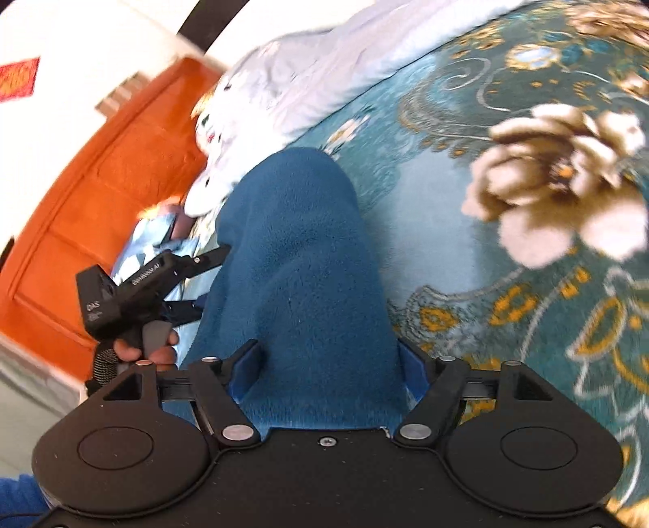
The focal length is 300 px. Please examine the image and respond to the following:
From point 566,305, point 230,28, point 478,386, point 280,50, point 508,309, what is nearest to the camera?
point 478,386

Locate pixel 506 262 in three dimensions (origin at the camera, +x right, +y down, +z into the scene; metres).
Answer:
(0.108, -0.006, 0.163)

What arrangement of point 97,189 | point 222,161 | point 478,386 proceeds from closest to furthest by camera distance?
1. point 478,386
2. point 222,161
3. point 97,189

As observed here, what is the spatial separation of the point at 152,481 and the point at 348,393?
0.084m

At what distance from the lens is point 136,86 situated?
3.935 feet

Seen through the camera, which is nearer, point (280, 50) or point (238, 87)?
point (238, 87)

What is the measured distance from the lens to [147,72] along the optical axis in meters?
1.256

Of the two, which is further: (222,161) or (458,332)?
(222,161)

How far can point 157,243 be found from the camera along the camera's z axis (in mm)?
850

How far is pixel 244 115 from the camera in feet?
3.198

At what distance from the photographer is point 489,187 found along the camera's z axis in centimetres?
19.9

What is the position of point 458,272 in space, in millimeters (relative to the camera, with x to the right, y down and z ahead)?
(84, 1, 187)

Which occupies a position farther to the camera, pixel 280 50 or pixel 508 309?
pixel 280 50

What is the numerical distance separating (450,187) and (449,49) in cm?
32.8

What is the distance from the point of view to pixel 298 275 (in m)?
0.148

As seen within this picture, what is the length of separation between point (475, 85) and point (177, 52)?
2064 mm

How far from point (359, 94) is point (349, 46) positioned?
27.9cm

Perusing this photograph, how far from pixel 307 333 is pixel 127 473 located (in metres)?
0.096

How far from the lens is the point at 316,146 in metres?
0.529

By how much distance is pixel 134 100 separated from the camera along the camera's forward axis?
107.7 centimetres

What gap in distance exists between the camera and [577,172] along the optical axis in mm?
144

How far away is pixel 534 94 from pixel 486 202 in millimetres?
143

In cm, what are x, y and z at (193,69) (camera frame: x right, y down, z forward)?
(-80.1, -117.9, 134.6)
